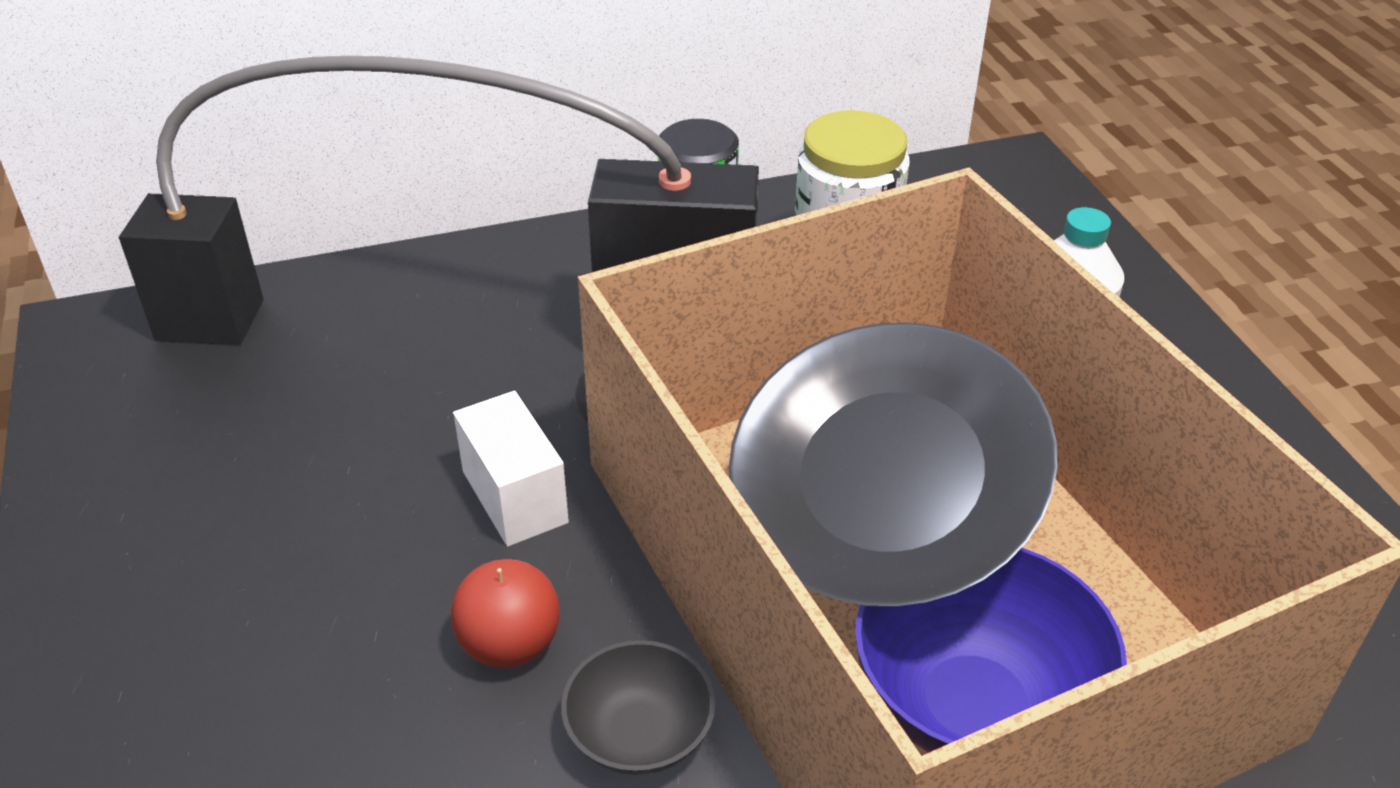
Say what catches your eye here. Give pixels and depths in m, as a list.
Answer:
- block (512, 467): 0.884 m
- plate (895, 462): 0.843 m

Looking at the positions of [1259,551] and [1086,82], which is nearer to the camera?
[1259,551]

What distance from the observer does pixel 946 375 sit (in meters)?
0.862

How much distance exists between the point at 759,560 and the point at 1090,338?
1.013ft

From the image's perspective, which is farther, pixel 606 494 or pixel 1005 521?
pixel 606 494

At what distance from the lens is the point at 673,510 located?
2.666 feet

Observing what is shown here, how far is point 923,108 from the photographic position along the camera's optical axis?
1.452 meters

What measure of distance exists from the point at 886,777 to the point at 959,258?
47.1 cm

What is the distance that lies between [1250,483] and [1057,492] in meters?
0.187

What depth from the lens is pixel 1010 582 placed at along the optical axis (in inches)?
33.02

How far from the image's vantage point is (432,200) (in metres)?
1.341

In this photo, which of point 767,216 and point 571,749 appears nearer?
point 571,749

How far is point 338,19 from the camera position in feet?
3.909

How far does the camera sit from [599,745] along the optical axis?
31.01 inches

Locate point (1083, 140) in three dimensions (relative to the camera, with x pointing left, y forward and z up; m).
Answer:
(-0.791, 2.754, 0.523)

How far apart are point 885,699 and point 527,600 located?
0.220 meters

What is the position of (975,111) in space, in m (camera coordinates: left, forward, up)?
(-0.585, 2.838, 0.600)

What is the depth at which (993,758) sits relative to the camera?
61.4 cm
